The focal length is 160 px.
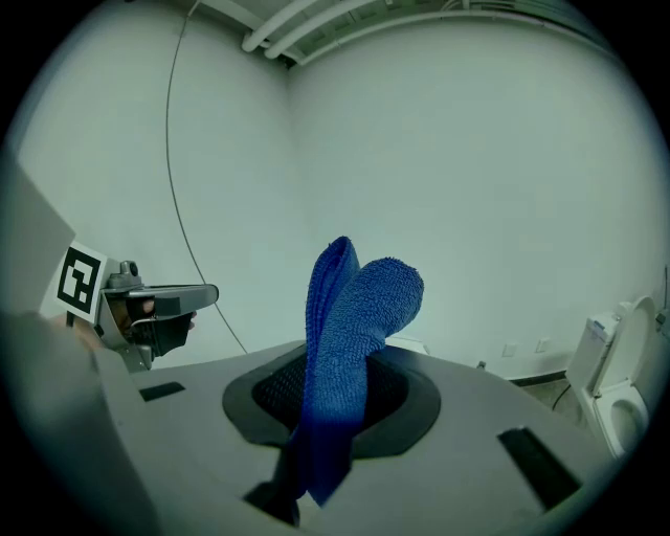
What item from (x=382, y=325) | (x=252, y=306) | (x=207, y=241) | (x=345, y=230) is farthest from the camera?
(x=345, y=230)

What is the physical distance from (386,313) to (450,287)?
87.8 cm

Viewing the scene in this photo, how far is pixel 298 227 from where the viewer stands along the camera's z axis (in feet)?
3.351

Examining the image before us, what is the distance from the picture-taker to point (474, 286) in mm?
667

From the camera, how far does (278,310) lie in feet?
2.797

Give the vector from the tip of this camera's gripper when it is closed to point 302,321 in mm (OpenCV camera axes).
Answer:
(-219, 317, 893)

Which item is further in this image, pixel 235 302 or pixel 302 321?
pixel 302 321

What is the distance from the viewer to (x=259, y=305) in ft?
2.453

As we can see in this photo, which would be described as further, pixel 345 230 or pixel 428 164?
pixel 345 230

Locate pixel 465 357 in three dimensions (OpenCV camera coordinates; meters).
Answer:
(0.805, 0.571, 0.739)

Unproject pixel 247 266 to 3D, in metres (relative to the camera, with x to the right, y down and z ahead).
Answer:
(-0.429, 0.002, 0.708)

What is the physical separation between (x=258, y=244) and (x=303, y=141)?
80.4 centimetres

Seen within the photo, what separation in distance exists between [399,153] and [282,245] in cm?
83.0

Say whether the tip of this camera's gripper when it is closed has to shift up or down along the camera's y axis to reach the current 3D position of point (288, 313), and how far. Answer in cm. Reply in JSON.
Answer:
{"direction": "down", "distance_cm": 23.4}

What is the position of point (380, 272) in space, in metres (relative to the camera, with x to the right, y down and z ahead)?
(0.026, 0.004, 0.091)

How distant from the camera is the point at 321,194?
0.970 meters

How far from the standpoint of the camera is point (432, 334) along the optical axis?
0.824 meters

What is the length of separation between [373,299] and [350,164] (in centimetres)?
97.6

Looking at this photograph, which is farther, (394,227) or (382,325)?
(394,227)

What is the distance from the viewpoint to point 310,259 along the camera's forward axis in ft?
3.645

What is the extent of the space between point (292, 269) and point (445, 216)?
902 millimetres

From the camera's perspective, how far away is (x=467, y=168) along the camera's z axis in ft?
1.830

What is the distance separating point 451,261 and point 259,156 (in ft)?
3.952

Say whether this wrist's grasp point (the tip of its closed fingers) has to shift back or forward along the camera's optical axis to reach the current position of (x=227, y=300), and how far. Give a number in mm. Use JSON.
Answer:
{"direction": "forward", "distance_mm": 504}

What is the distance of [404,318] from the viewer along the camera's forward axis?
0.089m

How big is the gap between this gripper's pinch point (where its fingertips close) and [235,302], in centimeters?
70.8

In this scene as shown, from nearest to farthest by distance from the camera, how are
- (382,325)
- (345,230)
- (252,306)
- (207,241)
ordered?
(382,325) → (207,241) → (252,306) → (345,230)
